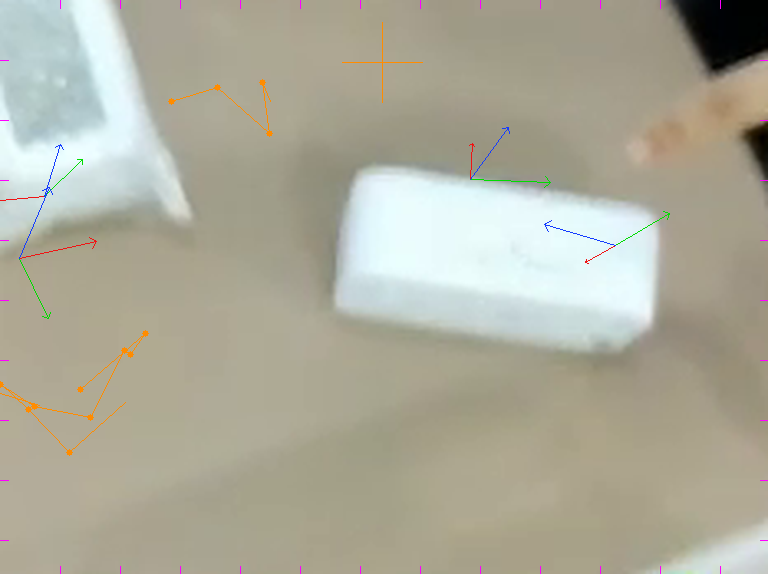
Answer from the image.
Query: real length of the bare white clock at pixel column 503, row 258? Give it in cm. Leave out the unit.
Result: 13.5
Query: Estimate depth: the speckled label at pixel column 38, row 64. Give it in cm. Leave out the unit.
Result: 51.5
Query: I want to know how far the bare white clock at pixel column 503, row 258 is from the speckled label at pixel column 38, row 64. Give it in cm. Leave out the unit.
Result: 21.7
